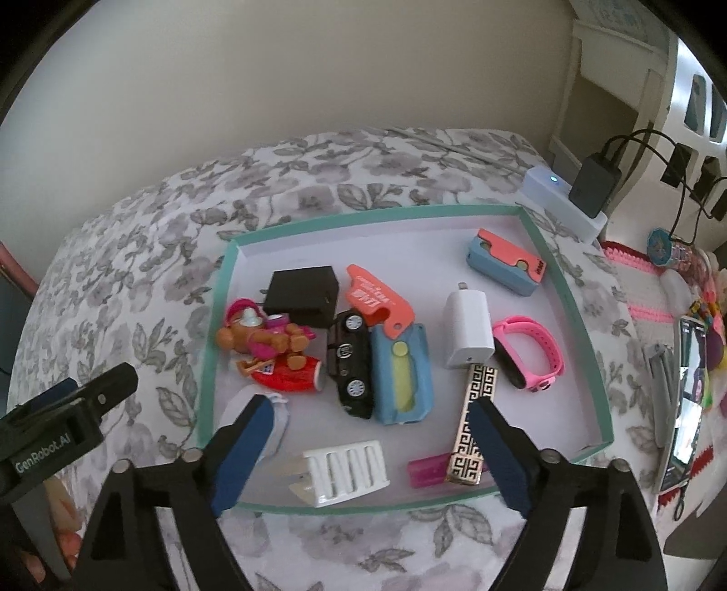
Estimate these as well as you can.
camera range to the spot at column 356, row 538 = 0.147 m
the spot at column 268, row 319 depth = 0.190 m
range the spot at column 329, row 368 to the white power strip located at column 563, row 200 = 0.310 m
the white power strip located at column 563, row 200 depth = 0.244 m
the black adapter located at column 301, row 295 distance from lens = 0.202 m
the white charger located at column 467, row 332/the teal-rimmed tray located at column 568, row 295 closer to camera = the white charger
depth to the gold-and-black patterned bar located at column 465, row 459 = 0.143 m
the black toy car located at column 349, row 364 camera distance = 0.172 m
